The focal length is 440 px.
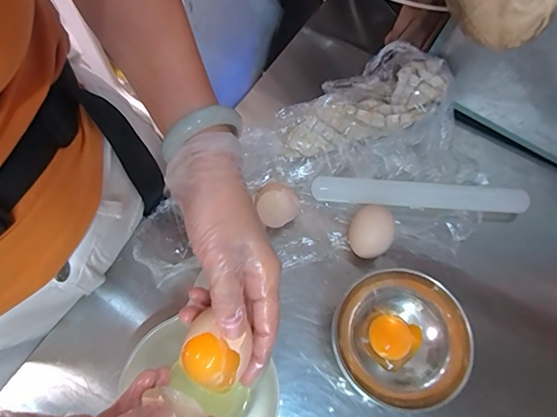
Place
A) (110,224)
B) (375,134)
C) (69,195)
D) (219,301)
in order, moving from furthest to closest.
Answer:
(375,134)
(110,224)
(69,195)
(219,301)

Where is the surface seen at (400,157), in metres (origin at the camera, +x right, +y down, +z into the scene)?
(0.132, -0.055, 0.490)

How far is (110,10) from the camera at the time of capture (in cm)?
30.4

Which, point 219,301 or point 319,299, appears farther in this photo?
point 319,299

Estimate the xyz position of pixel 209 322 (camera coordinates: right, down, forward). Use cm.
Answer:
(-4.4, 7.2, 27.9)

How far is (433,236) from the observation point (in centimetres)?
45.5

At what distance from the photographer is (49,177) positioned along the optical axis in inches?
11.94

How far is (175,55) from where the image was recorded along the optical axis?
0.975 feet

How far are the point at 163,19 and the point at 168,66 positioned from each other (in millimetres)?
33

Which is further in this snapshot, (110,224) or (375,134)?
(375,134)

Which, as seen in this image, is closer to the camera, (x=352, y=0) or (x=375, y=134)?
(x=375, y=134)

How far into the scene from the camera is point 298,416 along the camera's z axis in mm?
413

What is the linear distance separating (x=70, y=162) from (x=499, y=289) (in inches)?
30.18

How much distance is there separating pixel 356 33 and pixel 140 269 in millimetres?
429

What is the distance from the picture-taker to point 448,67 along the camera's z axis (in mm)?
466

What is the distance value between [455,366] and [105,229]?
31.5cm

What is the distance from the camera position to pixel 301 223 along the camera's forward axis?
47.0 cm

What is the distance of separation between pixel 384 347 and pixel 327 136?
214 millimetres

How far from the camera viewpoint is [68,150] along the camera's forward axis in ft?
1.042

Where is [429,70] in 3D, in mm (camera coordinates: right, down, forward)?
(153, -142, 461)

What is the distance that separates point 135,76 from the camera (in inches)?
12.32

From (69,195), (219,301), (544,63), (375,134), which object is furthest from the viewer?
(375,134)

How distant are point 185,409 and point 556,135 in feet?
1.454
